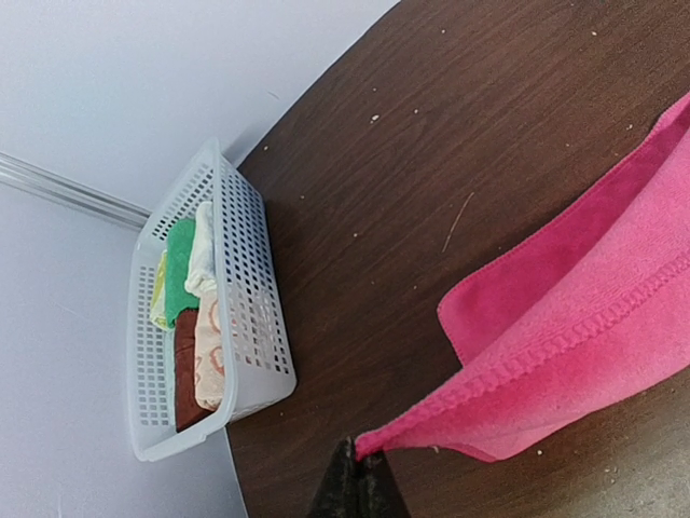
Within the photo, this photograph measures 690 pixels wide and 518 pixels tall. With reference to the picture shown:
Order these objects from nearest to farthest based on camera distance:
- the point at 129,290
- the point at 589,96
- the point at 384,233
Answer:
the point at 589,96 < the point at 384,233 < the point at 129,290

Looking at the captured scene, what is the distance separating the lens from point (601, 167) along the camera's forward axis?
21.7 cm

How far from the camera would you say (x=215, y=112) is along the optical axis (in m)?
0.487

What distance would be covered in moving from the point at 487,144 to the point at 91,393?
1.712 feet

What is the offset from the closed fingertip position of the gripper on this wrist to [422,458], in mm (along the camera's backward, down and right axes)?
(-156, 90, 51)

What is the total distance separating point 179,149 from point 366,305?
41.2 centimetres

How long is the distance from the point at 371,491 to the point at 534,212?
23.8 centimetres

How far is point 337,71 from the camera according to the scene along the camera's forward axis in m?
0.465

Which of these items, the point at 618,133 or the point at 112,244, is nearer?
the point at 618,133

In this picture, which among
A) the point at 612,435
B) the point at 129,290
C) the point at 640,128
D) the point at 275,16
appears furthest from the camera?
the point at 129,290

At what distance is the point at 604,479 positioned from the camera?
0.164 m

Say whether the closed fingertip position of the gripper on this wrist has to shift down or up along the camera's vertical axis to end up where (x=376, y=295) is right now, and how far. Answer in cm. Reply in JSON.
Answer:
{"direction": "up", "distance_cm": 3.1}

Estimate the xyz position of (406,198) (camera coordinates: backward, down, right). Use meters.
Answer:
(-0.327, -0.066, 0.049)

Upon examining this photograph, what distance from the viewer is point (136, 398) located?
1.285 feet

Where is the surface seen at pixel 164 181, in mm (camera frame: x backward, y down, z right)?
(-546, -149, -321)

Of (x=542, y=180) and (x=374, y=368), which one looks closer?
(x=542, y=180)

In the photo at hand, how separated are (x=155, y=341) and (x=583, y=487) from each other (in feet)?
1.686

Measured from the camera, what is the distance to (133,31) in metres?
0.341

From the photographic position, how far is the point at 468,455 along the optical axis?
227 mm

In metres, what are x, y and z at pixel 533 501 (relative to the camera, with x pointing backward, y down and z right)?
(-0.188, 0.153, 0.119)

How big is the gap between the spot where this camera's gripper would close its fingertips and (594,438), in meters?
0.180

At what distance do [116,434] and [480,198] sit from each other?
48.1 cm

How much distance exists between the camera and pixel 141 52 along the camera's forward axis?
36.9cm

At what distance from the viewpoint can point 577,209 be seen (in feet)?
0.720

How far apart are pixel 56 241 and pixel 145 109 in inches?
9.42

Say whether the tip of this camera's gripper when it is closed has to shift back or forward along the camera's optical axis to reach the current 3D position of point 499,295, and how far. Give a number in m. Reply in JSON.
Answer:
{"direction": "forward", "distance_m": 0.149}

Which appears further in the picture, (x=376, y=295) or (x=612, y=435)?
(x=376, y=295)
